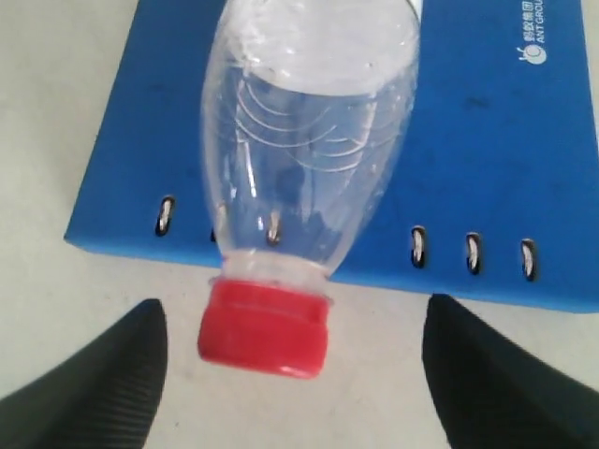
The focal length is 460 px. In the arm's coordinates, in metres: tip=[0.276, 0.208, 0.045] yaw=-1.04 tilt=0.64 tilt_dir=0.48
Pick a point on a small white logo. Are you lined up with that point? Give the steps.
Small white logo: at (533, 53)
Spot straight below the gripper: (303, 333)
Offset right in the image: about 0.098 m
Offset up in the image: about 0.114 m
Image right, in the arm's axes = (cos(yaw), sin(yaw)) = (cos(-1.04), sin(-1.04)) = (0.506, -0.862)
Image up, in the arm's axes = (-sin(yaw), cos(yaw)) = (0.862, 0.506)
Move = offset right * image right + offset up * image up = 0.098 * (0.506, -0.862) + 0.114 * (0.862, 0.506) = (0.148, -0.027) m
Goal = tip + move = (0.276, 0.208) + (0.148, -0.027) = (0.424, 0.181) m
Distance to move = sqrt(0.148^2 + (-0.027)^2) = 0.150 m
Lined up (within 0.02 m)? 0.150 >= 0.02, so no
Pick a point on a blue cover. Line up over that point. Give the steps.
Blue cover: at (498, 164)
Spot straight below the gripper: (303, 333)
Offset right in the image: about 0.075 m
Offset up in the image: about 0.063 m
Image right, in the arm's axes = (cos(yaw), sin(yaw)) = (cos(-1.04), sin(-1.04)) = (0.506, -0.862)
Image up, in the arm's axes = (-sin(yaw), cos(yaw)) = (0.862, 0.506)
Move = offset right * image right + offset up * image up = 0.075 * (0.506, -0.862) + 0.063 * (0.862, 0.506) = (0.092, -0.033) m
Goal = tip + move = (0.276, 0.208) + (0.092, -0.033) = (0.368, 0.175) m
Distance to move = sqrt(0.092^2 + (-0.033)^2) = 0.098 m
Lined up already (within 0.02 m)? 0.098 >= 0.02, so no
